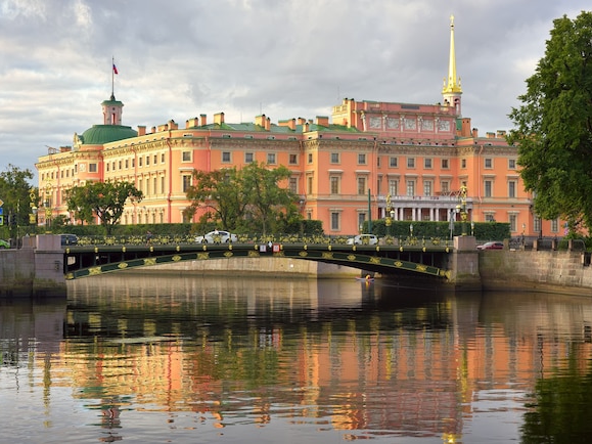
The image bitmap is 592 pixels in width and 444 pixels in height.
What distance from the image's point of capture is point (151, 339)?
56.4 metres

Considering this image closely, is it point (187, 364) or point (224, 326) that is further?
point (224, 326)

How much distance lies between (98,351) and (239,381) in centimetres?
1212

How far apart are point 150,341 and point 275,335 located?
20.7 ft

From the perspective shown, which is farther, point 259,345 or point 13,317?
point 13,317

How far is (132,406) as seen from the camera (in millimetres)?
35365

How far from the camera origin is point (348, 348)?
51.9 metres

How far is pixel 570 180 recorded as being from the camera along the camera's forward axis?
259 feet

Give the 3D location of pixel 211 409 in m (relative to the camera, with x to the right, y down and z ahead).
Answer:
(-2.34, 5.18, 34.70)

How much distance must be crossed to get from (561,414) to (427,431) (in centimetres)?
461

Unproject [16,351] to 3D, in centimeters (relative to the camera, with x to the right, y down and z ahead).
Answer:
(-1134, 525, 5108)

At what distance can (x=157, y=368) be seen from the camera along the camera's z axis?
44.4 m

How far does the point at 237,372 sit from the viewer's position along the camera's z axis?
43072 millimetres

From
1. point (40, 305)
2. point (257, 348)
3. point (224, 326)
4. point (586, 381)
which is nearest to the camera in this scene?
point (586, 381)

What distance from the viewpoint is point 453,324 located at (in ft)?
208

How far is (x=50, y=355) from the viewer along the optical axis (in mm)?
49825

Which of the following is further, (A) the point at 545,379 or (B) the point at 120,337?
(B) the point at 120,337

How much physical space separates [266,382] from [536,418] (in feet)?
34.1

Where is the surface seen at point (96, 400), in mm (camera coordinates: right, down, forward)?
(-5803, 5193, 36589)

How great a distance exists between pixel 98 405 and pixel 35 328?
87.3 feet

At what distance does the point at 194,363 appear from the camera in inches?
1814

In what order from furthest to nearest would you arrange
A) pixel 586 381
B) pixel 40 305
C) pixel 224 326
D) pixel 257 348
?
1. pixel 40 305
2. pixel 224 326
3. pixel 257 348
4. pixel 586 381

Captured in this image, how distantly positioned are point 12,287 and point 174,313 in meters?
13.3
